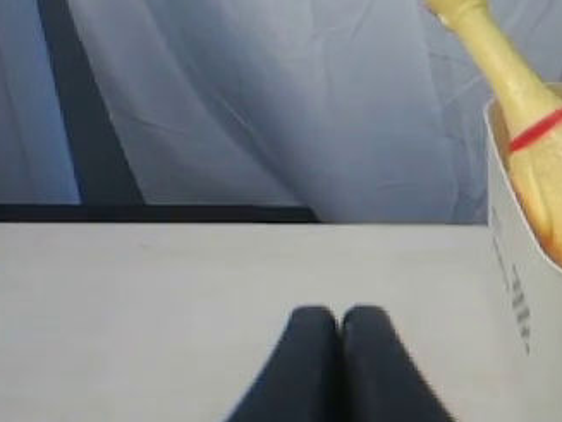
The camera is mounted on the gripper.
the spot at pixel (12, 352) observed depth: 0.602 meters.
est. distance the spot at pixel (559, 9) to the spot at pixel (531, 18): 0.025 meters.
the spot at pixel (61, 256) depth from viewpoint: 0.694 meters.
the spot at pixel (531, 18) observed depth: 0.741 meters.
viewer distance to the spot at pixel (559, 9): 0.733 meters.
the spot at pixel (91, 186) z distance from camera: 1.154 meters.
closest between the spot at pixel (131, 302) and the spot at pixel (38, 150): The spot at pixel (131, 302).
